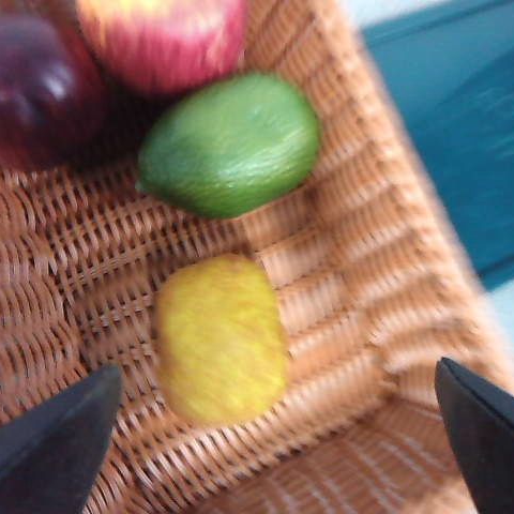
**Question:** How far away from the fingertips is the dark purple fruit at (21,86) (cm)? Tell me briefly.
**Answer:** About 14.7 cm straight-line.

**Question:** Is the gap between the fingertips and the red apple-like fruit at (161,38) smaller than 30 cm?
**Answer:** yes

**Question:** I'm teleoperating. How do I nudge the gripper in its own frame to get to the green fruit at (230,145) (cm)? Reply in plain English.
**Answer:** 2.1 cm left, 4.5 cm up and 9.7 cm forward, relative to the hand.

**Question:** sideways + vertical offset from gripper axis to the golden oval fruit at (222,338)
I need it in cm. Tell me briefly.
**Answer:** Move 2.3 cm left and 2.4 cm down.

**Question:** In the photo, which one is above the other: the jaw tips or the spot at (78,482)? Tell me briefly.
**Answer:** In the photo, the jaw tips are above the spot at (78,482).

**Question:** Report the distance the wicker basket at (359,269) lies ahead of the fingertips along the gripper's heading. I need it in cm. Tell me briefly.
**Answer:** About 11.5 cm, forward only.

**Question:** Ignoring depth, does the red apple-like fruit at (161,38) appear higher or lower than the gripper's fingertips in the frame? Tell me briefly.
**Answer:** In the frame, the red apple-like fruit at (161,38) appears higher than the gripper's fingertips.

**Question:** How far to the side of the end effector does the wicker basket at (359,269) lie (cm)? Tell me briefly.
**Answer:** 3.8 cm right, more or less.

